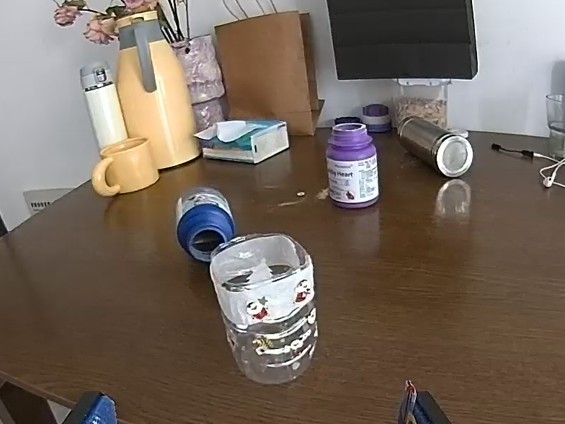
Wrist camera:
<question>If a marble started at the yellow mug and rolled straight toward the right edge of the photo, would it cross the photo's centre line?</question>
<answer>yes</answer>
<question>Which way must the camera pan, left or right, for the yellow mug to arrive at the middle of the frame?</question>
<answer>left</answer>
